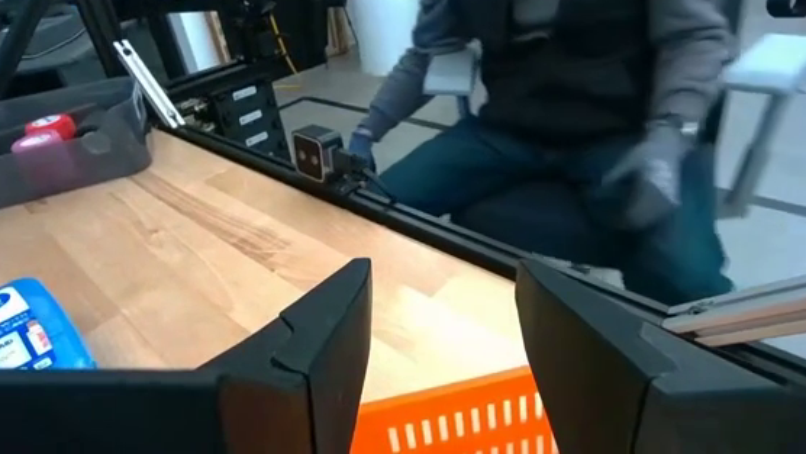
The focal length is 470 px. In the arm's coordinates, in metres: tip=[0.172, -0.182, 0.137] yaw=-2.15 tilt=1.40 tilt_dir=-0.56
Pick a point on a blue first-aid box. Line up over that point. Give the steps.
Blue first-aid box: pixel (7, 329)
Going straight down, the gripper lands: below the image
Offset right in the image ≈ -0.265 m
Offset up in the image ≈ 0.124 m
Image right, in the arm's axes = (cos(yaw), sin(yaw)) = (cos(-2.15), sin(-2.15)) = (-0.547, -0.837)
Image up, in the arm's axes = (-sin(yaw), cos(yaw)) = (0.837, -0.547)
Move = offset right × image right + offset up × image up = -0.265 × (-0.547, -0.837) + 0.124 × (0.837, -0.547) = (0.249, 0.154) m
New position = tip + move = (0.172, -0.182) + (0.249, 0.154) = (0.421, -0.028) m
Length of the move = √(0.249² + 0.154²) = 0.293 m
Lined up before the move (within 0.02 m)? 0.293 ≥ 0.02, so no
